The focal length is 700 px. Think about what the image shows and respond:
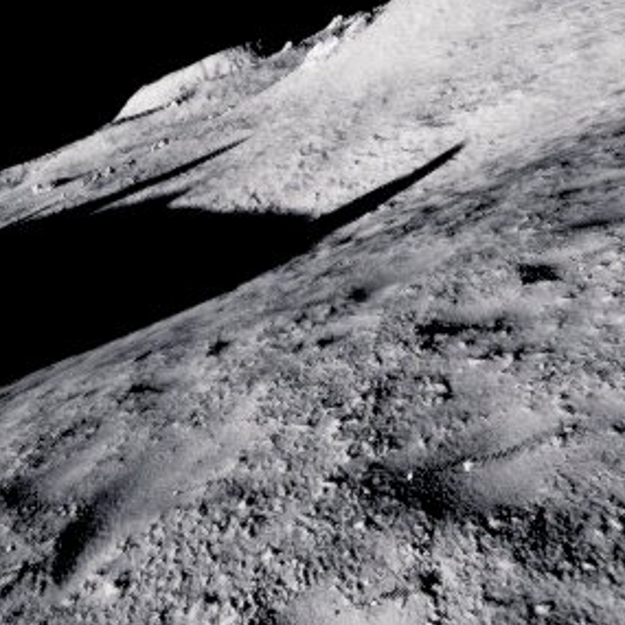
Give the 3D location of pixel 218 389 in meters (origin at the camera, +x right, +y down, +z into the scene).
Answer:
(-0.92, 0.72, 6.93)

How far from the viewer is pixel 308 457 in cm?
459

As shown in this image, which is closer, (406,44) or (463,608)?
(463,608)

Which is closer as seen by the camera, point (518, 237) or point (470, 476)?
point (470, 476)

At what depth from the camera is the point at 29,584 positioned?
4.59 metres

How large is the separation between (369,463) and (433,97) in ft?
153

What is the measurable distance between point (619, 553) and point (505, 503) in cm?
63

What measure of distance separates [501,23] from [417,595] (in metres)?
63.2

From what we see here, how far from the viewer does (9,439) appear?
28.3 ft

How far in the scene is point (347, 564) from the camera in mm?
3417

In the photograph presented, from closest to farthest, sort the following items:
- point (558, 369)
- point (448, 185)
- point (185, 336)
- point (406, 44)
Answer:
1. point (558, 369)
2. point (185, 336)
3. point (448, 185)
4. point (406, 44)

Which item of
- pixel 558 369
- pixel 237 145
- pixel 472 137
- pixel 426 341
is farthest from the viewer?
pixel 237 145

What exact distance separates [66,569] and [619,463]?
3.34 meters

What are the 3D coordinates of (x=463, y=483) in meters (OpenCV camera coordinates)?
(0.76, 0.84, 3.62)

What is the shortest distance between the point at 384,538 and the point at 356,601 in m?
0.38

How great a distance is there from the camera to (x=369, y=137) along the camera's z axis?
47.8 meters

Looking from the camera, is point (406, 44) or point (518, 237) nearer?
point (518, 237)

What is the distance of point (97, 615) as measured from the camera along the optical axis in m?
3.94

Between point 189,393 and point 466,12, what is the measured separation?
223 feet

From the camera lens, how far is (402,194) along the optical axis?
31.6 metres

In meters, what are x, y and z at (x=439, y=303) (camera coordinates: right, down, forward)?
(1.15, -0.11, 6.37)

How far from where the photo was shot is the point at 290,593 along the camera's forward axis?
342 cm

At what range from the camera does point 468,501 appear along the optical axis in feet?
11.4
